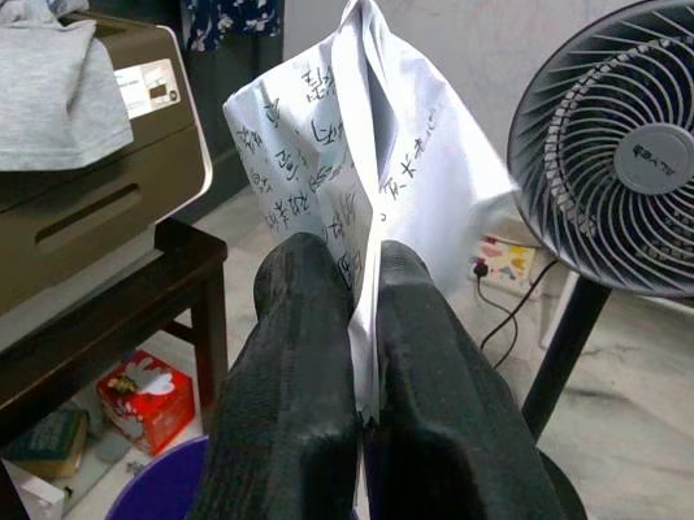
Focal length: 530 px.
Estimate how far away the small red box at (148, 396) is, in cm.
90.3
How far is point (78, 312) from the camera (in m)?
0.613
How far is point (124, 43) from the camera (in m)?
0.535
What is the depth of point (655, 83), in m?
0.441
